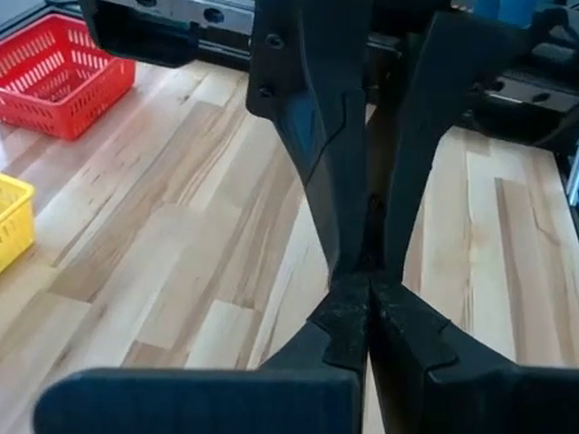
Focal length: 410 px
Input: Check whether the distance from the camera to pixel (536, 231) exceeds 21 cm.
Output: yes
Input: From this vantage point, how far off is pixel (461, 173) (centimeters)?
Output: I'd estimate 49.1 cm.
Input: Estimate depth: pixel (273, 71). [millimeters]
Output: Maybe 133 mm.
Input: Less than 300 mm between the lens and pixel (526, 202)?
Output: no
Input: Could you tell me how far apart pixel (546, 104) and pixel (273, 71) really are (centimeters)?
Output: Close to 10.5 cm.
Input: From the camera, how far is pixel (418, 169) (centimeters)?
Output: Depth: 11.3 cm.
